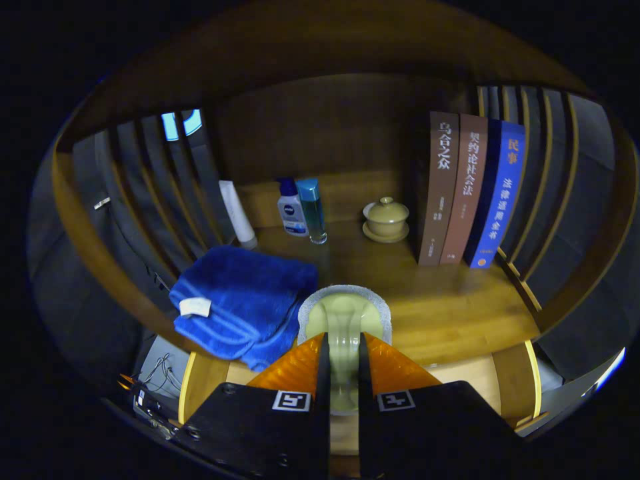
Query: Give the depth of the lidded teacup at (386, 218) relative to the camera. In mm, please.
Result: I'd say 353 mm.
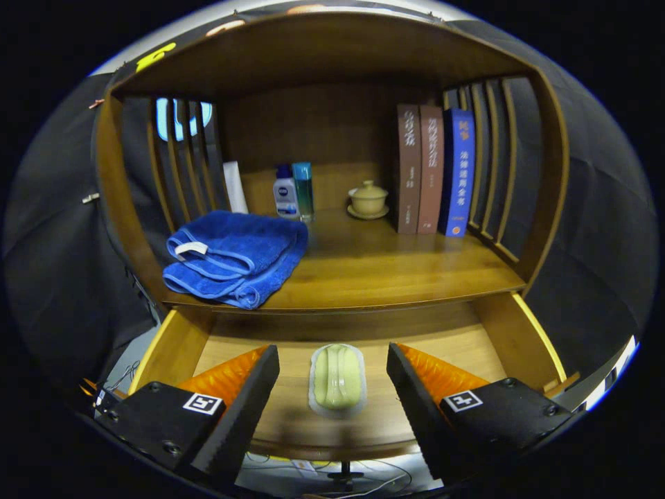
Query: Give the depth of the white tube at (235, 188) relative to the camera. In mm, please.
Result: I'd say 432 mm.
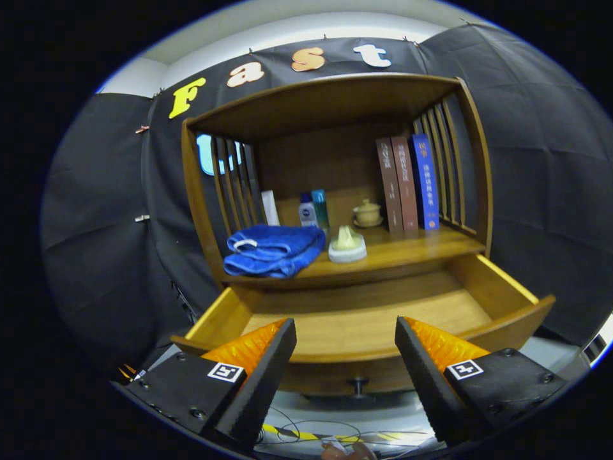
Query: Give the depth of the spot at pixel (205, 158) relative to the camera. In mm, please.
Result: I'd say 1000 mm.
